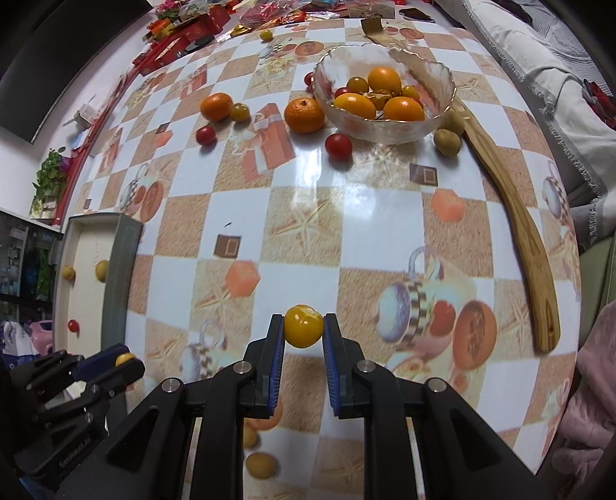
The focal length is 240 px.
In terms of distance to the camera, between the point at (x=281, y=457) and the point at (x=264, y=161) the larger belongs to the point at (x=264, y=161).
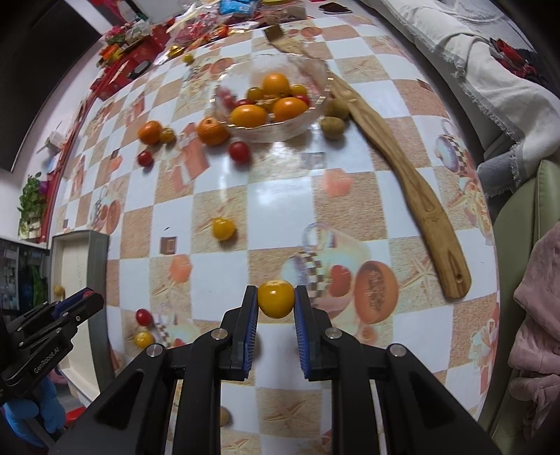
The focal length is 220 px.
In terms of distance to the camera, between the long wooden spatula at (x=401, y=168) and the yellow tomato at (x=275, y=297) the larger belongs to the long wooden spatula.
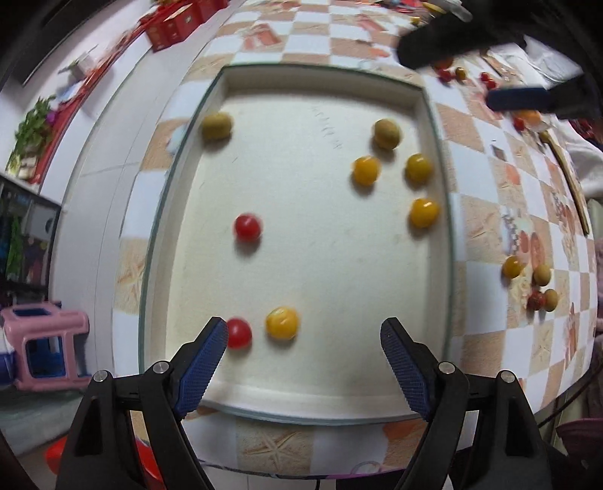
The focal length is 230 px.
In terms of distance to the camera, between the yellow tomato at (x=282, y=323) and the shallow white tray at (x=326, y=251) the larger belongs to the shallow white tray.
